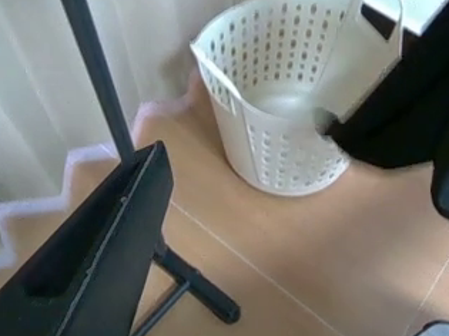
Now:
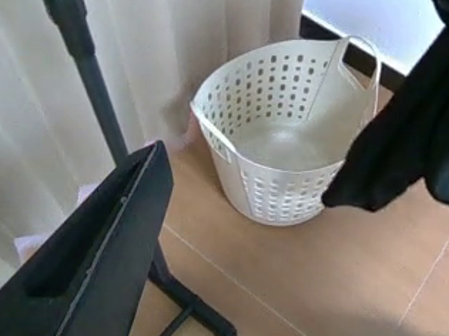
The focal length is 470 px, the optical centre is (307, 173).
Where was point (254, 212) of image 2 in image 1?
[260, 178]
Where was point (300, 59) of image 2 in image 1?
[313, 10]
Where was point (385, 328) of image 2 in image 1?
[407, 307]
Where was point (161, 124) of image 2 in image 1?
[159, 82]
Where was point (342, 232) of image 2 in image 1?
[358, 205]
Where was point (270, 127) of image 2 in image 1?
[279, 91]
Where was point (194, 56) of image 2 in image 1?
[195, 1]
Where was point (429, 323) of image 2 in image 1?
out of view
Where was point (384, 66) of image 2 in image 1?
[402, 29]
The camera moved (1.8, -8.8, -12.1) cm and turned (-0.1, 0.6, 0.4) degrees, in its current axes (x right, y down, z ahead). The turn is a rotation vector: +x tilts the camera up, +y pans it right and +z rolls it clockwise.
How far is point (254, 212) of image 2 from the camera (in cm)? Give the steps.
In image 1: (260, 178)
Lens distortion: small
Without the rotation = (260, 178) rotated by (0.1, -0.6, -0.4) degrees = (255, 178)
Shift in y = 178 - 212 = -34 px
Pixels from centre = 178 - 173 = 5 px
Depth = (focal length · move down - pixels from centre · move ahead) / shift = (470 · (-8.8) - 5 · (-12.1)) / (-34) = (-4136 - (-60.5)) / (-34) = -4075.5 / (-34) = 119.9 cm
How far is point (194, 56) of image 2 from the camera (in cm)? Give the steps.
In image 1: (195, 1)
Lens distortion: small
Without the rotation = (195, 1) rotated by (0.1, -0.6, -0.4) degrees = (189, 0)
Shift in y = 0 - 56 = -56 px
Pixels from centre = 0 - 173 = -173 px
Depth = (focal length · move down - pixels from centre · move ahead) / shift = (470 · (-8.8) - (-173) · (-12.1)) / (-56) = (-4136 - 2093.3) / (-56) = -6229.3 / (-56) = 111.2 cm
